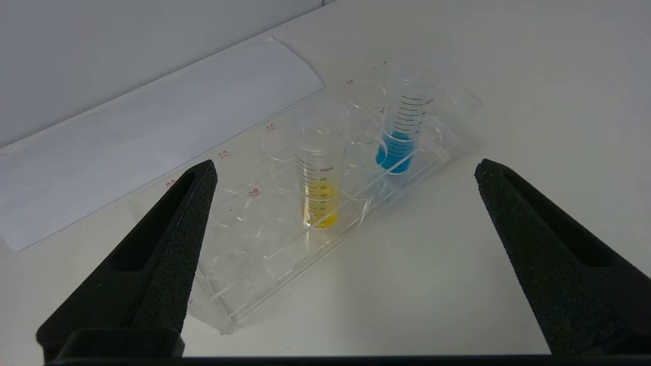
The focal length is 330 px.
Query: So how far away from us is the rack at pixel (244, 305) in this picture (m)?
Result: 0.233 m
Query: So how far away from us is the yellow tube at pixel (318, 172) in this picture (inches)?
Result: 6.8 in
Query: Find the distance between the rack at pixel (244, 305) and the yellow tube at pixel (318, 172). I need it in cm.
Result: 12.3 cm
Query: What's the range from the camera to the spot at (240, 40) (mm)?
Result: 386 mm
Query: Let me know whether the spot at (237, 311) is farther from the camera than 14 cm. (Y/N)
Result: Y
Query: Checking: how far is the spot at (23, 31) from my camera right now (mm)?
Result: 252 mm
